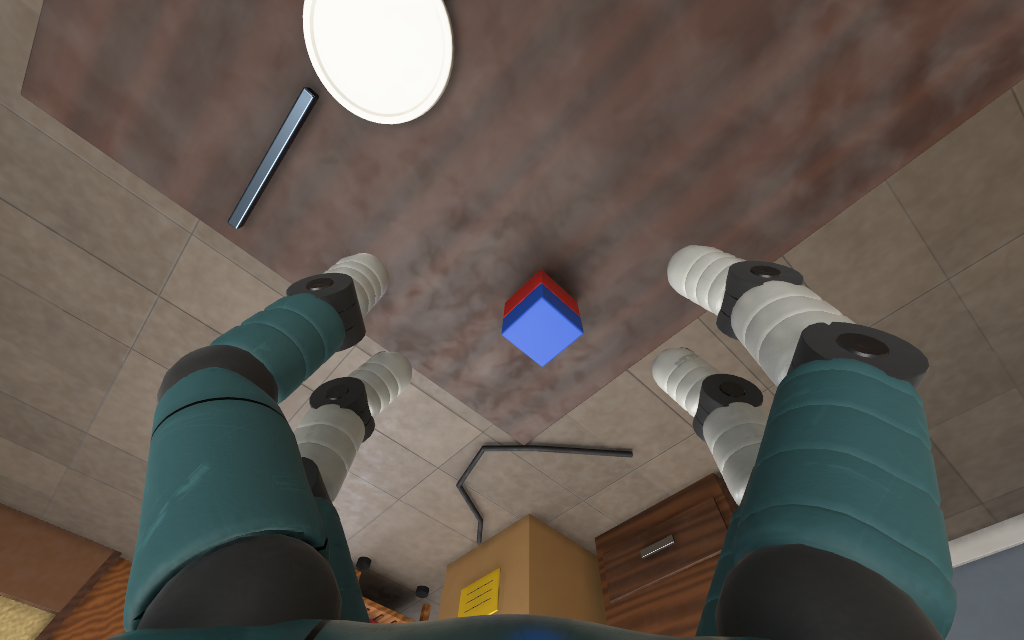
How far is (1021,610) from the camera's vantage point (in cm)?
162.9

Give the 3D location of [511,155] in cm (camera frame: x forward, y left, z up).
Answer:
(32.7, 0.0, 13.2)

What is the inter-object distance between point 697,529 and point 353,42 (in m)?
1.861

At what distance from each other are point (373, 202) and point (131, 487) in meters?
2.448

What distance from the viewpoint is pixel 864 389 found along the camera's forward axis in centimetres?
6.0

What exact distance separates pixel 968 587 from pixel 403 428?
2.523 m

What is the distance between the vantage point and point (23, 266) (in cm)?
135.2

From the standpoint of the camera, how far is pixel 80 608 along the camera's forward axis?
2007mm

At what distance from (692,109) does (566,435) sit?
147.5 cm

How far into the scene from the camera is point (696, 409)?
12.5 centimetres

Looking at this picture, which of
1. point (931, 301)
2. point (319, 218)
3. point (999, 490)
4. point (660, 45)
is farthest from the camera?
point (999, 490)

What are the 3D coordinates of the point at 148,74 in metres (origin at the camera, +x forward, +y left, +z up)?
(0.308, 0.274, 0.185)

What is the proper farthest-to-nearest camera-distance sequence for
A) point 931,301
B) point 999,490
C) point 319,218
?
point 999,490 → point 931,301 → point 319,218

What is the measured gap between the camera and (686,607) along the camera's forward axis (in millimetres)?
1468

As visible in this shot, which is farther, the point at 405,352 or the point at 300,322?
the point at 405,352

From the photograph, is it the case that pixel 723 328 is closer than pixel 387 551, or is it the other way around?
pixel 723 328

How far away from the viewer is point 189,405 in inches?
2.47

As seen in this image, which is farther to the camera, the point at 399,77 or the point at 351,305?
the point at 399,77

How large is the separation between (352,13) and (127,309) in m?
1.687

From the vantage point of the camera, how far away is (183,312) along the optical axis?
1419 mm

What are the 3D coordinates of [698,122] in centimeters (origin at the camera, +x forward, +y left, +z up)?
(31.0, -14.2, 15.0)

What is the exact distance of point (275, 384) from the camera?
0.082 meters

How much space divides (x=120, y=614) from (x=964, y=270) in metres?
3.849
